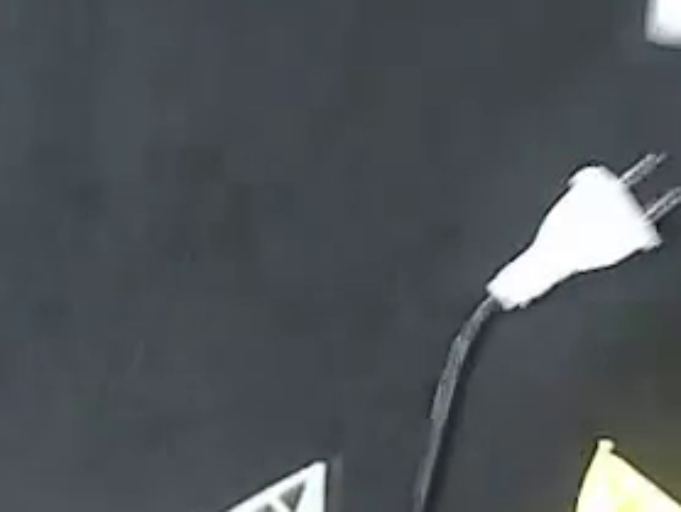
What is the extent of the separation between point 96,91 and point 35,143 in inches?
0.84

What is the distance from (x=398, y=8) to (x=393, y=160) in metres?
0.044

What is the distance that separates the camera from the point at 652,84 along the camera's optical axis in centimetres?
29.7

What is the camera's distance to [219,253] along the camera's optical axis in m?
0.292

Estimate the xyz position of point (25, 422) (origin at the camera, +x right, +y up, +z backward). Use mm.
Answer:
(-79, -42, -283)

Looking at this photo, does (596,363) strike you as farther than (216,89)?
No

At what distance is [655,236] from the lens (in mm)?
285

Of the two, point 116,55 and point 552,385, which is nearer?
point 552,385

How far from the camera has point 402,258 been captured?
0.947ft

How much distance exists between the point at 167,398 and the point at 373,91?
0.098 m

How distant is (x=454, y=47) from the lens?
11.97 inches

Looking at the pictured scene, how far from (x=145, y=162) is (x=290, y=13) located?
2.24 inches

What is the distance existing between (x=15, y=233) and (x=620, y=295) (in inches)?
6.22

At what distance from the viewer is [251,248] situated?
11.49 inches

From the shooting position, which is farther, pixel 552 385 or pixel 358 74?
pixel 358 74

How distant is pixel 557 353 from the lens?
0.279m

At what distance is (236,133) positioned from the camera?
0.301 m

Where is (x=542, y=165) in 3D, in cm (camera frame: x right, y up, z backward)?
(5.3, 2.4, -29.3)

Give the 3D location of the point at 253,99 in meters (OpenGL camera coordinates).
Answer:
(-0.023, 0.042, -0.304)

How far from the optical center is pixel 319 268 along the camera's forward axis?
0.289 meters

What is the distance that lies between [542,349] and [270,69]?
4.13 inches
